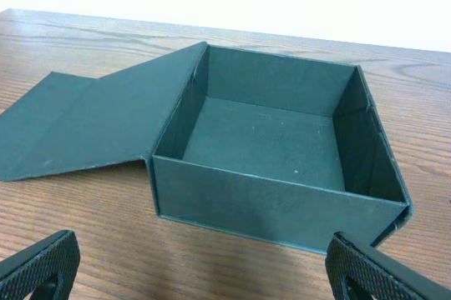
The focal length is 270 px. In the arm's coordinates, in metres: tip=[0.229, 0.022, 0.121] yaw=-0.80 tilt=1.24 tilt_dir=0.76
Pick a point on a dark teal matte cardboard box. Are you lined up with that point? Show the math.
Dark teal matte cardboard box: at (250, 125)
Where the gripper would land if lowered straight down: below the picture
Error right in the picture ≈ 0.069 m
Error up in the picture ≈ 0.224 m
Picture right, in the arm's axes = (cos(yaw), sin(yaw)) = (cos(-0.80), sin(-0.80)) = (0.697, -0.717)
Picture up, in the arm's axes = (-sin(yaw), cos(yaw)) = (0.717, 0.697)
Move = error right × picture right + error up × picture up = 0.069 × (0.697, -0.717) + 0.224 × (0.717, 0.697) = (0.209, 0.107) m
Target = tip + move = (0.229, 0.022) + (0.209, 0.107) = (0.438, 0.129) m
Distance to move = √(0.209² + 0.107²) = 0.235 m
Lined up (within 0.02 m)? 0.235 ≥ 0.02, so no
